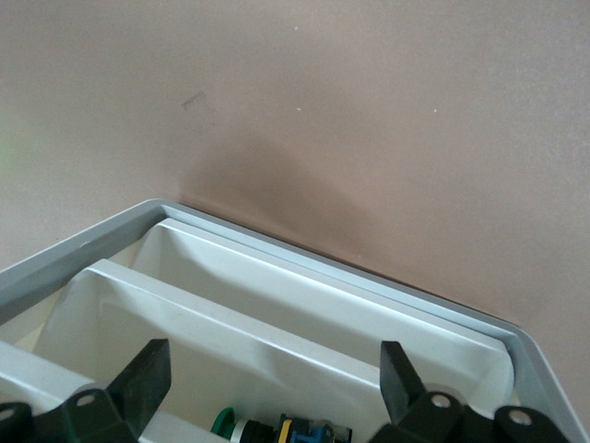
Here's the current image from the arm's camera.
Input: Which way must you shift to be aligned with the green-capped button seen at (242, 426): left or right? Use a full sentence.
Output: From the hand's current position, the green-capped button seen at (242, 426) is to the left.
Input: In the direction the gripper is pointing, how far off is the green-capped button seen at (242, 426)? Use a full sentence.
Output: Looking down the gripper's axis, the fingertips are behind the green-capped button seen at (242, 426) by 3.1 centimetres.
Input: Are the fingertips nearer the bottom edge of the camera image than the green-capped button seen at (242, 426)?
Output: No.
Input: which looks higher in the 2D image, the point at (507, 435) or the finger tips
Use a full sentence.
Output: The finger tips are higher in the 2D image.
